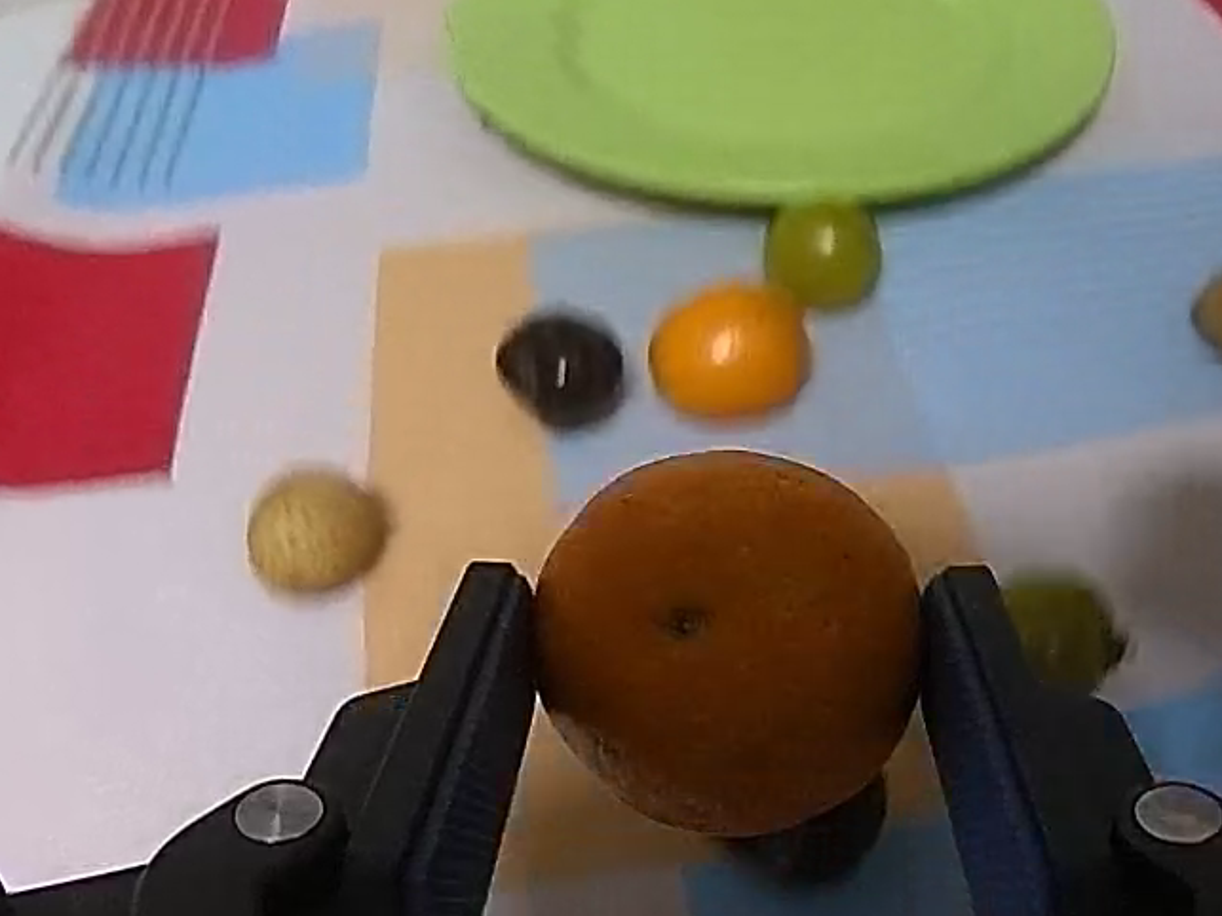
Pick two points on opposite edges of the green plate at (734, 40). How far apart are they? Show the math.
True size ~ 21.3 cm
Edge pixels: (449, 49), (1112, 31)
Apparent size = sqrt((1112 - 449)**2 + (49 - 31)**2) = 663 px
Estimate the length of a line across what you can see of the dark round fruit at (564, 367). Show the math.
True size ~ 2.8 cm
Edge pixels: (520, 323), (610, 413)
Apparent size = sqrt((610 - 520)**2 + (413 - 323)**2) = 127 px
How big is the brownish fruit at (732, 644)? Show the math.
True size ~ 3.8 cm
Edge pixels: (538, 644), (916, 644)
Apparent size = 916 - 538 = 378 px
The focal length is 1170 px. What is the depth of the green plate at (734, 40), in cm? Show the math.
Depth = focal length * true size / apparent size = 1170 * 21.3 / 663 = 37.6 cm
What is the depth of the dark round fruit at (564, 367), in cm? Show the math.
Depth = focal length * true size / apparent size = 1170 * 2.8 / 127 = 25.8 cm
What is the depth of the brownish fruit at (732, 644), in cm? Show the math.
Depth = focal length * true size / apparent size = 1170 * 3.8 / 378 = 11.8 cm
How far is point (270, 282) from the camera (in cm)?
30.0
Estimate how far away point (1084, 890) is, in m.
0.073
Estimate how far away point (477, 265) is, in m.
0.304
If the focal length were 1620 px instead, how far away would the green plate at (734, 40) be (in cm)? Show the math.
Depth = focal length * true size / apparent size = 1620 * 21.3 / 663 = 52.0 cm
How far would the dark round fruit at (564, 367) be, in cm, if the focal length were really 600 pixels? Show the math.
Depth = focal length * true size / apparent size = 600 * 2.8 / 127 = 13.2 cm
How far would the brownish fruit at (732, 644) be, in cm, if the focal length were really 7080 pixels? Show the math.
Depth = focal length * true size / apparent size = 7080 * 3.8 / 378 = 71.2 cm
